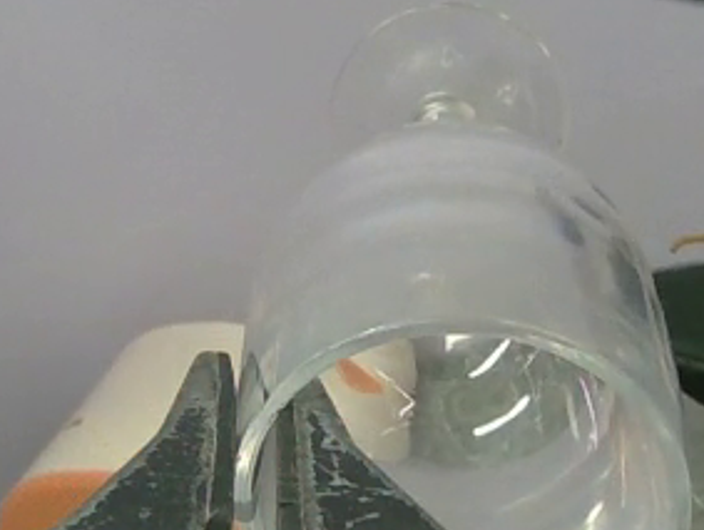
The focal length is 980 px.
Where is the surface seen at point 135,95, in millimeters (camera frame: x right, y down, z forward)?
(-151, -118, 671)

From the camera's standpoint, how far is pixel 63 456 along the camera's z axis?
0.59 metres

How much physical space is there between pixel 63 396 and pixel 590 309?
0.70 metres

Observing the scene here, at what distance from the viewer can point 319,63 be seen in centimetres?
68.9

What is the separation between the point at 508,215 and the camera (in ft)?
0.48

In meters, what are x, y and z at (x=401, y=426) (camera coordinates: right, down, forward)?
(0.008, 0.027, 0.161)

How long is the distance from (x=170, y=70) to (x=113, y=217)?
120mm

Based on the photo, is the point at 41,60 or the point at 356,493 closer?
the point at 356,493

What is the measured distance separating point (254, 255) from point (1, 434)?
0.26 metres

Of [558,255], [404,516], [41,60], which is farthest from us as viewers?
[41,60]

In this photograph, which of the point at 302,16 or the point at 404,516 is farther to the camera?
the point at 302,16

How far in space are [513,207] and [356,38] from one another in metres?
0.56

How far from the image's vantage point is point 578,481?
0.502 feet

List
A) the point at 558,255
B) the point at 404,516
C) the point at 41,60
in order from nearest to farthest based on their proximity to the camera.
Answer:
the point at 404,516 < the point at 558,255 < the point at 41,60

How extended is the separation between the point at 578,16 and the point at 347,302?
0.63 meters

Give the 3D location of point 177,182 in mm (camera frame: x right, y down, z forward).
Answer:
(-128, -60, 709)

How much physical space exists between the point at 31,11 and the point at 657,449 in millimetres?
584

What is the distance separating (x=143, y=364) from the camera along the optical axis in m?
0.67

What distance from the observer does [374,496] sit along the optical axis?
9.5 cm

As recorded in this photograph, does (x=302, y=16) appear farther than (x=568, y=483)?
Yes

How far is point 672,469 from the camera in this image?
136 mm

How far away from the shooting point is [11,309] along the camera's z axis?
72.9 cm

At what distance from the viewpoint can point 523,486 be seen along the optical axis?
0.513ft
